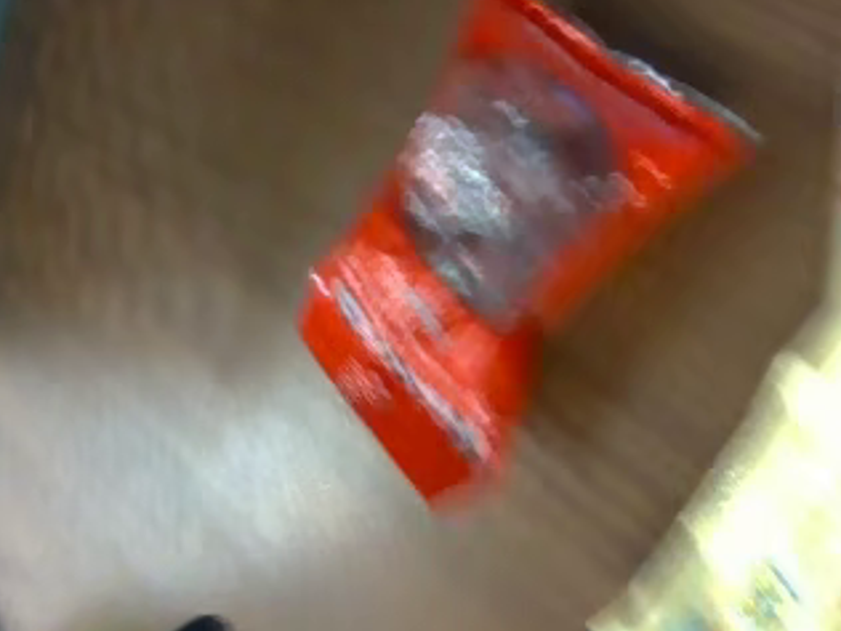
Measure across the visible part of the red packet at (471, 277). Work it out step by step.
Real size ≈ 15.7 cm
Edge pixels: (373, 431), (614, 54)
Size in pixels = √((614 - 373)² + (431 - 54)²) = 447 px
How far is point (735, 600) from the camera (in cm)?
24.7
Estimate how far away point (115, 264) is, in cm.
45.3
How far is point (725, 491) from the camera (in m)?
0.259
